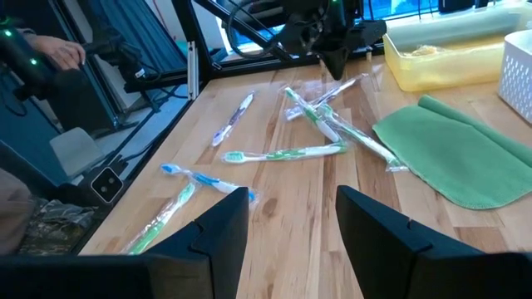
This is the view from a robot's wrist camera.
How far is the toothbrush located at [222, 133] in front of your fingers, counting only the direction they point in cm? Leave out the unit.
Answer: 37.7
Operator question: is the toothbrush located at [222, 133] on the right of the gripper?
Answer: No
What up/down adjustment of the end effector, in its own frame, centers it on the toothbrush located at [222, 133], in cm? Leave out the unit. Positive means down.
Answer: 9.1
